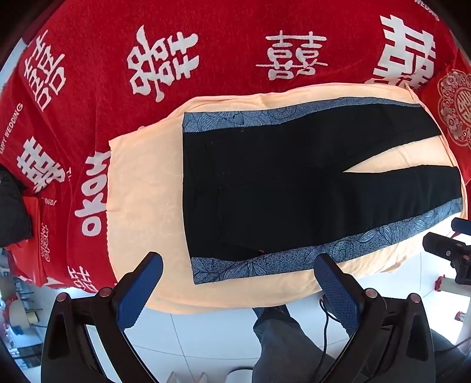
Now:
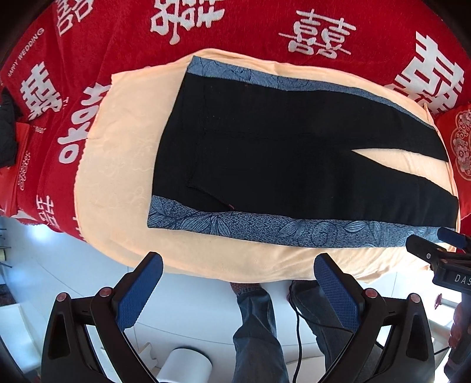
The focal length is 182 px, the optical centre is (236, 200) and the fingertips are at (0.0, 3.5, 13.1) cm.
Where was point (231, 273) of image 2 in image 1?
[271, 300]
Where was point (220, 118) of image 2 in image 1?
[229, 173]
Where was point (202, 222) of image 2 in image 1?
[241, 270]
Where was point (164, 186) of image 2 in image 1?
[200, 248]
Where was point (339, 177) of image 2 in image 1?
[345, 199]
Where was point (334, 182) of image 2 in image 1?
[342, 204]
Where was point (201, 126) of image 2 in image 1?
[215, 185]
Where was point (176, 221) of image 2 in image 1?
[218, 274]
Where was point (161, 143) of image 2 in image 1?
[184, 208]
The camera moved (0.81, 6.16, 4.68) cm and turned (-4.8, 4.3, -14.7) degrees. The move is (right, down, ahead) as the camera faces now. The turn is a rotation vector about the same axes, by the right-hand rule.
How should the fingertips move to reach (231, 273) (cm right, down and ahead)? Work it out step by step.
Same point in image 1: (271, 300)
Lens distortion: too large to triangulate
Estimated depth ≈ 32.7 cm
Right of the camera ≈ -1.1 cm
Down from the camera ≈ 13.8 cm
From the fingertips = (right, down, depth) − fingertips = (-1.1, 13.8, 32.7) − (0.0, 3.5, 13.1) = (-1.1, 10.3, 19.6) cm
Between the fingers? no
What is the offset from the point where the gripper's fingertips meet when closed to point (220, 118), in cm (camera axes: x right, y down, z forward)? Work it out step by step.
Same point in image 1: (229, 173)
Lens distortion: too large to triangulate
Estimated depth ≈ 31.2 cm
Right of the camera ≈ -3.1 cm
Down from the camera ≈ -15.2 cm
From the fingertips = (right, down, depth) − fingertips = (-3.1, -15.2, 31.2) − (0.0, 3.5, 13.1) = (-3.1, -18.7, 18.1) cm
Between the fingers? no
